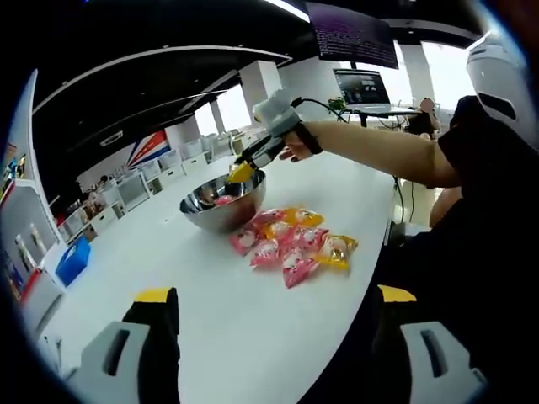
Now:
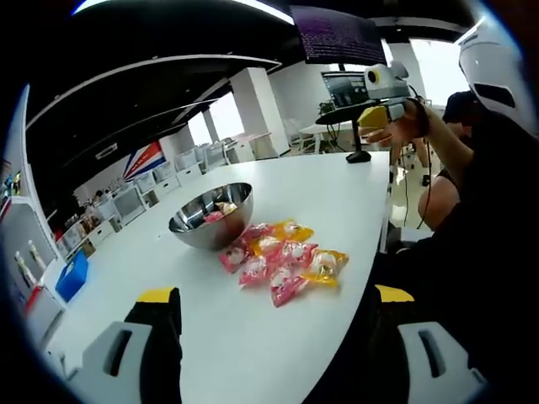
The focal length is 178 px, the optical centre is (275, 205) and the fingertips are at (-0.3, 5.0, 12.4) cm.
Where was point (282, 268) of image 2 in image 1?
[294, 250]
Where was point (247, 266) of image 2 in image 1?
[258, 248]
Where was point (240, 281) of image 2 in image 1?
[251, 262]
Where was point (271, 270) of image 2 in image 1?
[284, 252]
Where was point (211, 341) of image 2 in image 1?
[220, 321]
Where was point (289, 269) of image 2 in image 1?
[301, 252]
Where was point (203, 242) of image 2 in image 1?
[214, 225]
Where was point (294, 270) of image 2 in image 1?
[305, 253]
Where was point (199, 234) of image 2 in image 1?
[209, 216]
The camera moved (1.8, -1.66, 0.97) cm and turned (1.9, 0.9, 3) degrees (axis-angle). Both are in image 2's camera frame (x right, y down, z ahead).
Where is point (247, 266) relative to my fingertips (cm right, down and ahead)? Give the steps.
In image 1: (258, 248)
Lens distortion: too large to triangulate
Depth by eye ≈ 26.3 cm
Right of the camera ≈ -4.5 cm
Down from the camera ≈ 9.6 cm
Offset = (right, down, depth) − fingertips = (-4.5, 9.6, 26.3) − (-0.3, 5.0, 12.4) = (-4.2, 4.6, 13.9) cm
If I closed now, would that point be between the fingertips? no
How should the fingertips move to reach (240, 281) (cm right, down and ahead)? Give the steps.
In image 1: (251, 262)
Lens distortion: too large to triangulate
Depth by eye ≈ 24.6 cm
Right of the camera ≈ -5.3 cm
Down from the camera ≈ 11.5 cm
Offset = (right, down, depth) − fingertips = (-5.3, 11.5, 24.6) − (-0.3, 5.0, 12.4) = (-5.0, 6.5, 12.2) cm
If I closed now, would that point be between the fingertips? no
